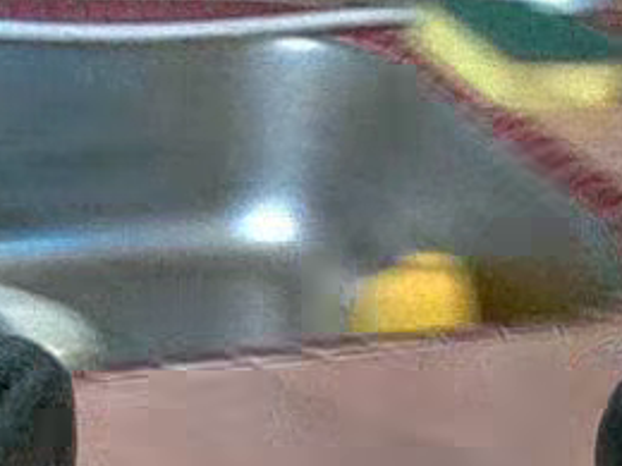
From where the picture was taken, the sponge at (517, 39) is about 0.476 m away.
The depth of the point at (273, 252) minus the depth of the point at (417, 63) comes out to 0.079 m.
The estimated depth of the point at (111, 304) from the camera is 0.539 m.
The estimated distance from the point at (273, 252) to the sponge at (517, 39) is 0.195 m.
The camera depth at the point at (77, 221) is 0.563 m.
